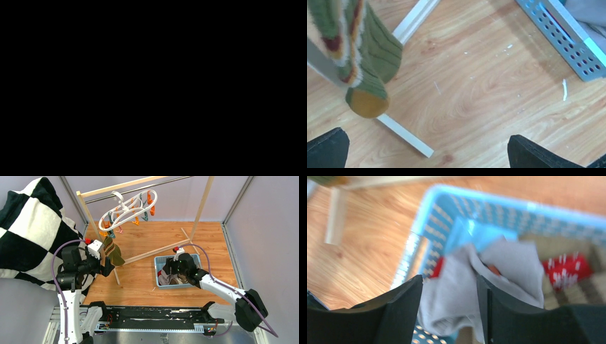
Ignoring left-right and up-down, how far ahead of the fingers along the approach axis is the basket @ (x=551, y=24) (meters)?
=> 0.272 meters
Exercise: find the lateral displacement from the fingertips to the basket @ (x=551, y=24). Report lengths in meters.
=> Right: 0.178 meters
